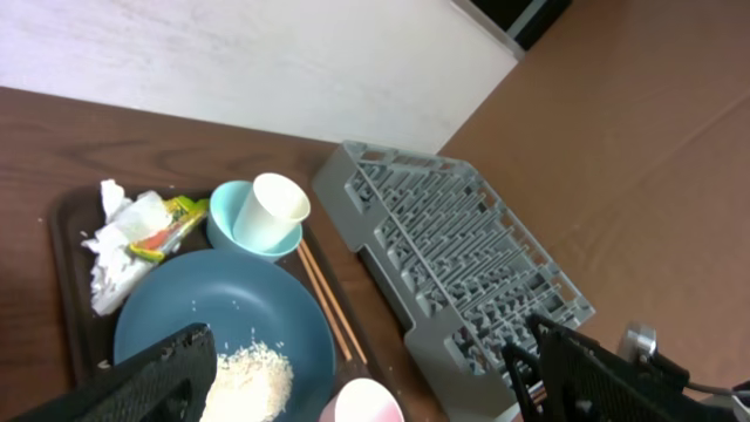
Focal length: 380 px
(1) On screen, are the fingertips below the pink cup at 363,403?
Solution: No.
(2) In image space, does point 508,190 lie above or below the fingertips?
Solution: In the photo, point 508,190 is above the fingertips.
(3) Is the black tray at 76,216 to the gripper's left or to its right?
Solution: It's left for the black tray at 76,216.
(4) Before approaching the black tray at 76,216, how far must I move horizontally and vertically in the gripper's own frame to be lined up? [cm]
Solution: Go 30.4 centimetres to the left and 9.9 centimetres down.
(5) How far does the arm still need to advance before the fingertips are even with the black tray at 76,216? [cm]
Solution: About 26.8 centimetres, forward only.
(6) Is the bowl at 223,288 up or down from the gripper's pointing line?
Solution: To aim directly at the bowl at 223,288, the end effector must shift, in its own frame, down.
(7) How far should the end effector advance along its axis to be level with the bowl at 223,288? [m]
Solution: I'd say 0.263 metres.
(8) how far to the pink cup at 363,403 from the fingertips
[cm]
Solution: It's 30.1 centimetres.
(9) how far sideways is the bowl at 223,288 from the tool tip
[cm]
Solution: Should be 16.9 centimetres to the left.
